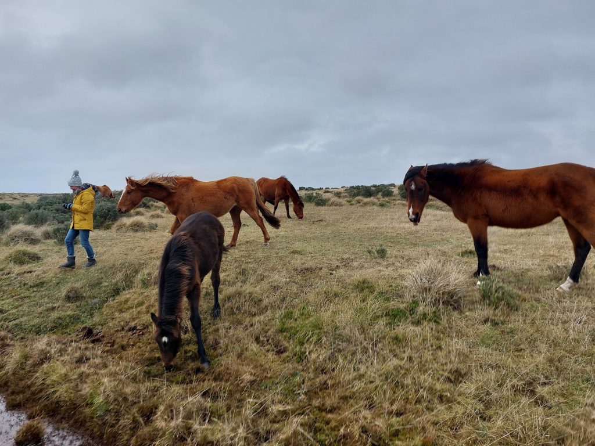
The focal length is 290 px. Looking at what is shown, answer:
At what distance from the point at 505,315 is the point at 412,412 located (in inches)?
93.9

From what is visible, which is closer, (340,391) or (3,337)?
(340,391)

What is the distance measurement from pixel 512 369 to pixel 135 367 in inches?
157

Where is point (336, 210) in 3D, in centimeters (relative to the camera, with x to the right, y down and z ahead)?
(268, -86, 2009)

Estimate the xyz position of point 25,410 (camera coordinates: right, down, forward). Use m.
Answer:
(-2.69, 1.86, 2.91)

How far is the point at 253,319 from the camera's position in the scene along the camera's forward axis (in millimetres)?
4309

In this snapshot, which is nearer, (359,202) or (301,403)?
(301,403)

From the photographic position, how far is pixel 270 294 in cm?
512

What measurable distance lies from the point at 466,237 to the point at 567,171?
20.4 feet

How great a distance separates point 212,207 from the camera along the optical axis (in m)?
8.20

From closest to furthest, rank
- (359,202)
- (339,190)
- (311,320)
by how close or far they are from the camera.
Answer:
(311,320)
(359,202)
(339,190)

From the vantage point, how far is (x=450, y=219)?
48.5ft

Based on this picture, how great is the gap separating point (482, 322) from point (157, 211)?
62.1ft

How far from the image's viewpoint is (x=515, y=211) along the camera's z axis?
194 inches

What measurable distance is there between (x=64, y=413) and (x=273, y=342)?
2.17 meters

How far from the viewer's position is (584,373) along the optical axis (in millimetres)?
2836

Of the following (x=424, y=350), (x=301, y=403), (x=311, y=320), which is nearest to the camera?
(x=301, y=403)

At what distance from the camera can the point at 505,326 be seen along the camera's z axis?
3.74 meters

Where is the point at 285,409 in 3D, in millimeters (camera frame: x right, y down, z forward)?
(-110, 1648, 2590)

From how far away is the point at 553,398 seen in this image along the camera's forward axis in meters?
2.55

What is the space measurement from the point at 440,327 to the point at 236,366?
2587 millimetres

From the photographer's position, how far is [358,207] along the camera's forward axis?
21875 millimetres

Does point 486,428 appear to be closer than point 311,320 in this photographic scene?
Yes
